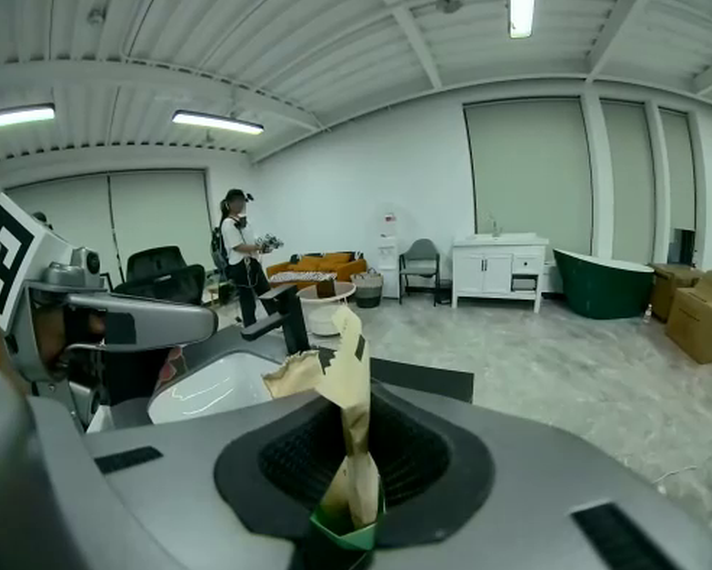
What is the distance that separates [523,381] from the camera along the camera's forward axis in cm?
130.0

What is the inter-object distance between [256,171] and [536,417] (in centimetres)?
591.9

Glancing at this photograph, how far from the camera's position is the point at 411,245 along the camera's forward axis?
128.92 inches

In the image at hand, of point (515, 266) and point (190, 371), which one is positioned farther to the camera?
point (515, 266)

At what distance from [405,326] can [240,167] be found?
469.5 cm

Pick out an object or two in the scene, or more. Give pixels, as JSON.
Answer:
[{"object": "crumpled brown paper packet", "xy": [346, 381]}]

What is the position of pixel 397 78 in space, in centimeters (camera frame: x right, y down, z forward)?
(56.7, -282.9, 230.7)

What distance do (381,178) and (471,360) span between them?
284.9 cm

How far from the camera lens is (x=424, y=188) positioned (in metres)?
2.969

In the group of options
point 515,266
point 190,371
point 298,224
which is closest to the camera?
point 190,371

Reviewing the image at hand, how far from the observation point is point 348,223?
12.193ft

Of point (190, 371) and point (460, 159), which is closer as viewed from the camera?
point (190, 371)

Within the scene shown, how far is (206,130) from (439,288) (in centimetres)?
462.3

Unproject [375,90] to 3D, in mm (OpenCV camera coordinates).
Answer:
(287, -2866, 2580)

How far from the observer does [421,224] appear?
3132mm

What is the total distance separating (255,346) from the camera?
0.648 metres

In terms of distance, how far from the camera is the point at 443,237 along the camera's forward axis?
3.031 meters

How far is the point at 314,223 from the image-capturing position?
4.044 metres
